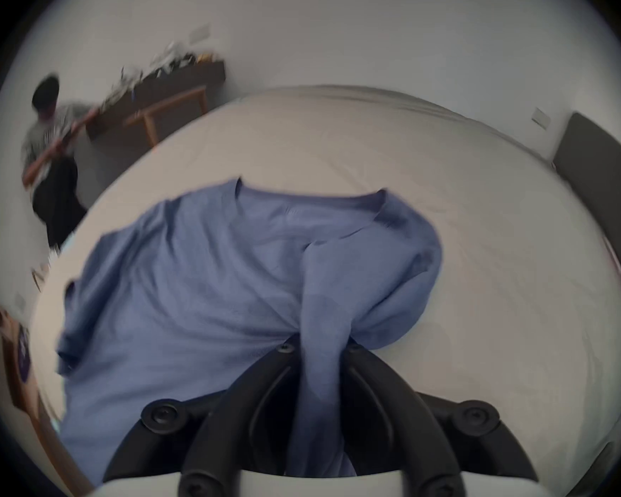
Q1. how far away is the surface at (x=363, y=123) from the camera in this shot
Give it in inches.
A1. 17.0 inches.

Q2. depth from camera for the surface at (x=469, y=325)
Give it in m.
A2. It's about 0.135 meters away.

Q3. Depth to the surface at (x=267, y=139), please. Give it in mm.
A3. About 367 millimeters.

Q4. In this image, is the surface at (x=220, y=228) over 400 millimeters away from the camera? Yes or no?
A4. no

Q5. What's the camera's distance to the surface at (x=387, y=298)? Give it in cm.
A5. That's 13.5 centimeters.

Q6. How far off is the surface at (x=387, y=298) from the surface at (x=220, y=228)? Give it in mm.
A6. Close to 166 millimeters.

